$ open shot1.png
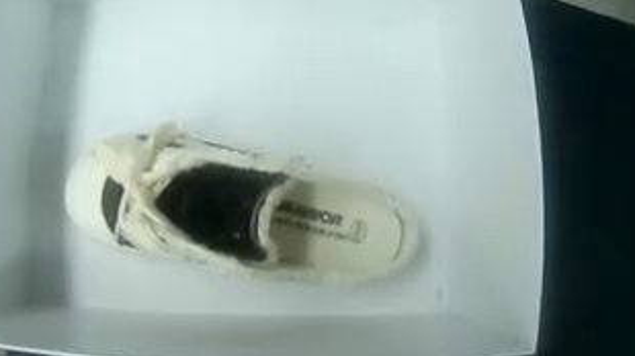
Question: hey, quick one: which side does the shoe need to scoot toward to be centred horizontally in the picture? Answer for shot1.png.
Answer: right

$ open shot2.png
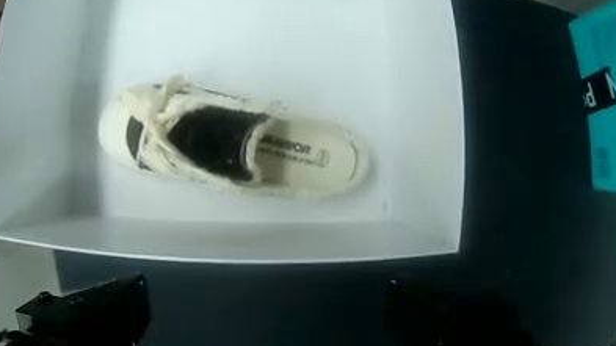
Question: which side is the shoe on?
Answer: left

